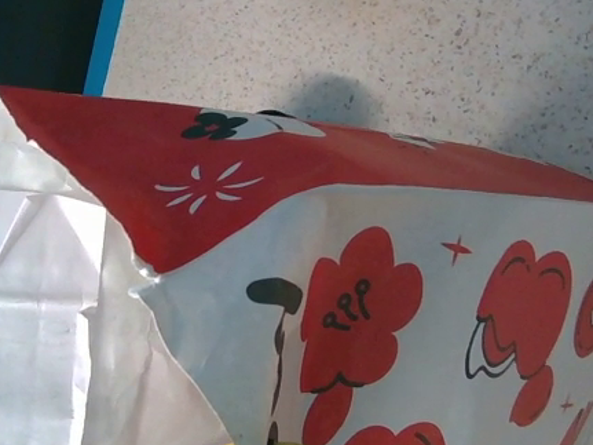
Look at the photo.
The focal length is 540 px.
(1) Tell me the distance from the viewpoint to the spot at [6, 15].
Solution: It's 65 cm away.
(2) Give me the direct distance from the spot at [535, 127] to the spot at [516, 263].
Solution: It's about 19 cm.
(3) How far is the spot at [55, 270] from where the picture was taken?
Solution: The depth is 18 cm.
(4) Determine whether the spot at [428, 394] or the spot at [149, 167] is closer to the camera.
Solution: Pretty sure it's the spot at [149, 167].
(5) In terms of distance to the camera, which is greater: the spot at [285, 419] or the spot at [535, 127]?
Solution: The farther one is the spot at [535, 127].
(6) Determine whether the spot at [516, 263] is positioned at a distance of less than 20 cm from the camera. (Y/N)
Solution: Y.
